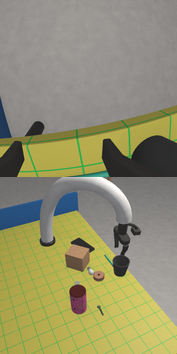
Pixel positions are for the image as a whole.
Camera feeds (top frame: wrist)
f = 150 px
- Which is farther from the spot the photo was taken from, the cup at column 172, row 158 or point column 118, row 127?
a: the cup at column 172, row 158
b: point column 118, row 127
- b
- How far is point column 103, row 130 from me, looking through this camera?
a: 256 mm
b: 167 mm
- b
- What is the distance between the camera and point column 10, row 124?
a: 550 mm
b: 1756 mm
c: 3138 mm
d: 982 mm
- d
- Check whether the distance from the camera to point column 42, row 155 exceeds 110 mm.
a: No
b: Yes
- b
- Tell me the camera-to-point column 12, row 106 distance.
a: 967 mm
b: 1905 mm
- a
